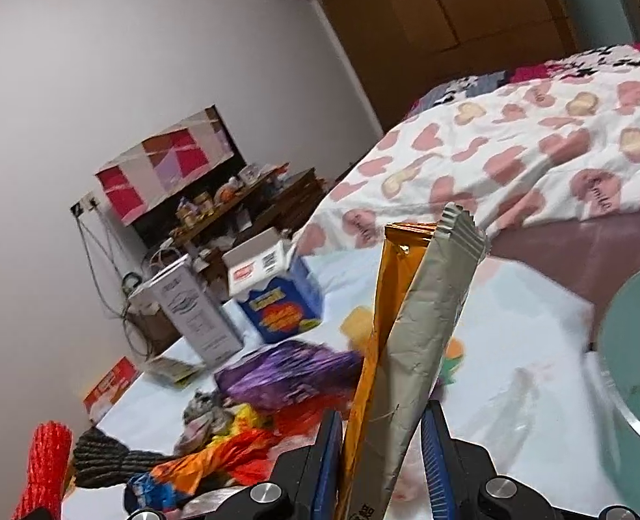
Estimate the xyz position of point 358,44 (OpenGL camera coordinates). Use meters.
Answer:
(0.322, 2.300, -3.826)

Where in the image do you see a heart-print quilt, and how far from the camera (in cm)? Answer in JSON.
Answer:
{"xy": [577, 163], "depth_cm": 65.2}

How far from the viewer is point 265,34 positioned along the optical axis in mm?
3179

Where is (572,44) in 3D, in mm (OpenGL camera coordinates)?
(1782, 1714, -2264)

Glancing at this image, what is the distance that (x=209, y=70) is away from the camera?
2.690m

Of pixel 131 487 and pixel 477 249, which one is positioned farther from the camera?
pixel 131 487

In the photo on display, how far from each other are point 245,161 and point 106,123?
1.080m

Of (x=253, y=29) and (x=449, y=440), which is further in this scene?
(x=253, y=29)

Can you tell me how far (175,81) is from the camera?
2.467m

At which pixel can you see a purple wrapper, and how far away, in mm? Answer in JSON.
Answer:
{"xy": [285, 377], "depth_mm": 258}

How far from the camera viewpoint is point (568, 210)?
645 mm

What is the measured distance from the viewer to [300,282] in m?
0.436

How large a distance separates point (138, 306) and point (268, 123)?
1847 millimetres

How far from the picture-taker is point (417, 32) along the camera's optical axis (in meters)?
2.953

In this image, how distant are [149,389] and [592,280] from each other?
789 mm

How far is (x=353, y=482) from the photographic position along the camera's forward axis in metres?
0.096

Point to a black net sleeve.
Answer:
(112, 462)

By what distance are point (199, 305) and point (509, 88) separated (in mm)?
1152

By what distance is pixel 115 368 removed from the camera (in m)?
1.842

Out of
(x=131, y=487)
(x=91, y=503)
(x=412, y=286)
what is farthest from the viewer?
(x=91, y=503)
